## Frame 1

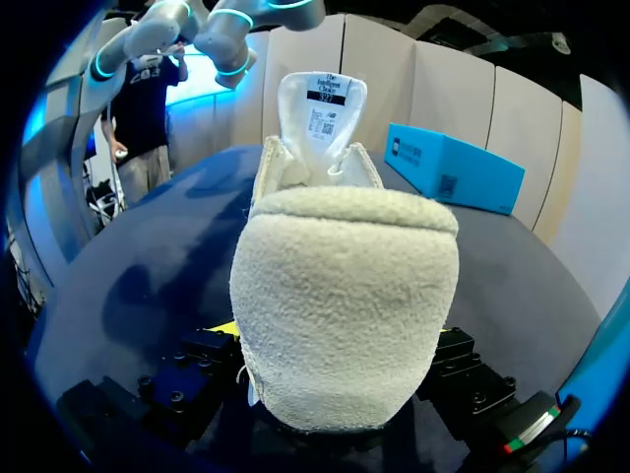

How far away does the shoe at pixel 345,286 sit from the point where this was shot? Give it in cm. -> 4.9 centimeters
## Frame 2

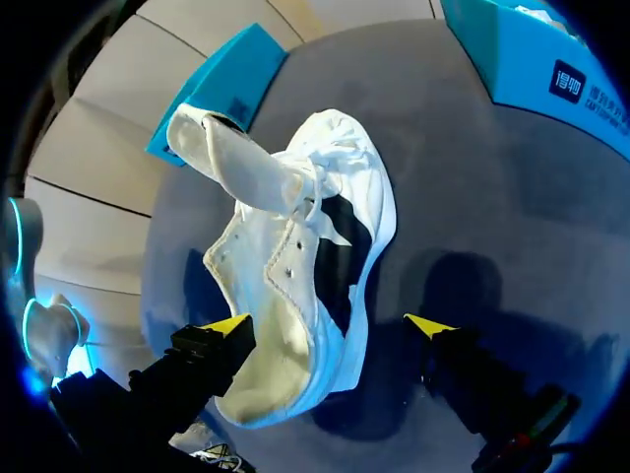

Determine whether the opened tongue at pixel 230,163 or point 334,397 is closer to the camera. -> the opened tongue at pixel 230,163
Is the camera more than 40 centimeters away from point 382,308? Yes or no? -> no
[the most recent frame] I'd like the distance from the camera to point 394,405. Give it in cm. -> 14.8 centimeters
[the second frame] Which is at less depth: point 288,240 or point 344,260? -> point 288,240
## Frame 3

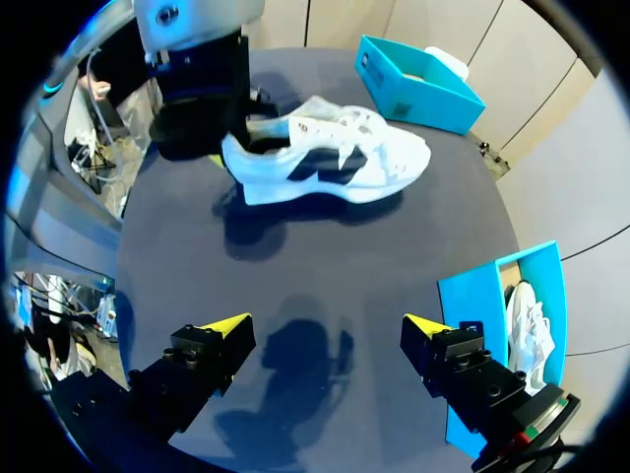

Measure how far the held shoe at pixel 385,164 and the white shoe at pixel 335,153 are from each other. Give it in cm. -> 7.2 centimeters
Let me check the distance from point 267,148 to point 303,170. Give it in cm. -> 5.9 centimeters
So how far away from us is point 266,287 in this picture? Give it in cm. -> 29.9 centimeters
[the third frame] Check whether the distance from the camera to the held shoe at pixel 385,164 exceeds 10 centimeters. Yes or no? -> yes
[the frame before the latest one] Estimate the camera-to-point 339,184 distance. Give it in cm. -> 15.0 centimeters
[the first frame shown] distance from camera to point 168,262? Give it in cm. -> 17.9 centimeters
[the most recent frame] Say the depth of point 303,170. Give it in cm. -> 23.7 centimeters
